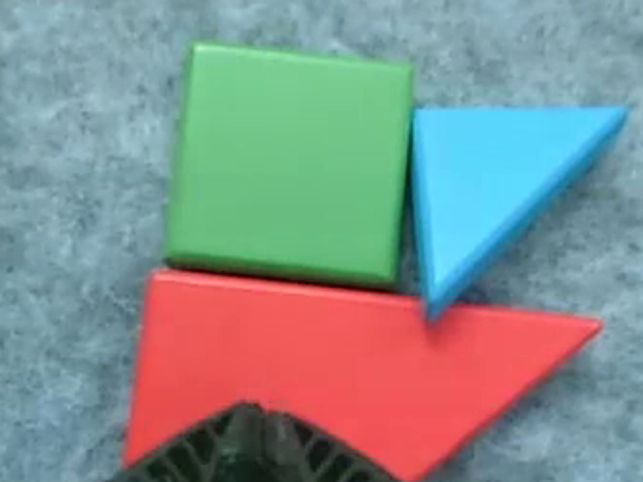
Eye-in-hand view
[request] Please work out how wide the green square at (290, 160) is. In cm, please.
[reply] Somewhere near 3.4 cm.
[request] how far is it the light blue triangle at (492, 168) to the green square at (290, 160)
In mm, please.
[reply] The distance is about 30 mm.
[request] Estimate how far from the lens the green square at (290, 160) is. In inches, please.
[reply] Close to 5.1 in.
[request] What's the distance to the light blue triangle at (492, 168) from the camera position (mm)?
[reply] Roughly 128 mm.
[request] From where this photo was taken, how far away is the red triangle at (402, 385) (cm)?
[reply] Approximately 12.6 cm.
